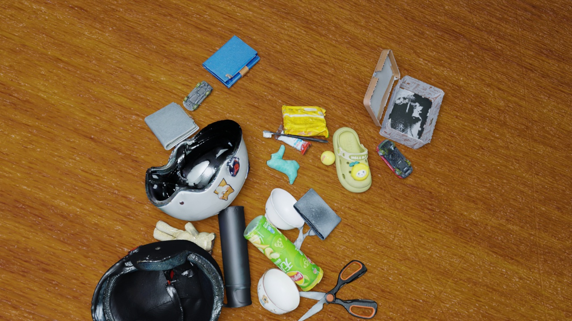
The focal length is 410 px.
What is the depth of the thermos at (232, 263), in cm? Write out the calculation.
Opposite edges: (232, 206), (238, 307)
Real span across the view ≈ 25.4 cm
Apparent span = √((238 − 232)² + (307 − 206)²) = 101 px
Distance from the camera = focal length × real span ÷ apparent span = 410 × 25.4 ÷ 101 = 103.1 cm
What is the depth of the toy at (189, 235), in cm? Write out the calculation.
Opposite edges: (155, 226), (214, 241)
Real span across the view ≈ 15.1 cm
Apparent span = √((214 − 155)² + (241 − 226)²) = 61 px
Distance from the camera = focal length × real span ÷ apparent span = 410 × 15.1 ÷ 61 = 101.5 cm
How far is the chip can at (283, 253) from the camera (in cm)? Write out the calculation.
Opposite edges: (249, 222), (316, 284)
Real span across the view ≈ 22.7 cm
Apparent span = √((316 − 249)² + (284 − 222)²) = 91 px
Distance from the camera = focal length × real span ÷ apparent span = 410 × 22.7 ÷ 91 = 102.3 cm
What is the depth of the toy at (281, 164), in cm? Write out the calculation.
Opposite edges: (271, 154), (297, 175)
Real span across the view ≈ 9.1 cm
Apparent span = √((297 − 271)² + (175 − 154)²) = 33 px
Distance from the camera = focal length × real span ÷ apparent span = 410 × 9.1 ÷ 33 = 113.1 cm
